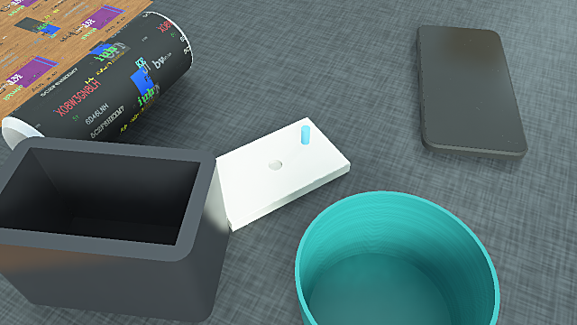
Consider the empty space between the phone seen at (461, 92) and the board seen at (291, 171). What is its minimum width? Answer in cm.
5.7 cm
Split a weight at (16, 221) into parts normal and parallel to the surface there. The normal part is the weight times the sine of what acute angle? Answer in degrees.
0 deg
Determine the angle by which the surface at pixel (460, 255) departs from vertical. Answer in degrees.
6 deg
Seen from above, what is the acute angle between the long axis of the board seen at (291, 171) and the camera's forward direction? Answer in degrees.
58 deg
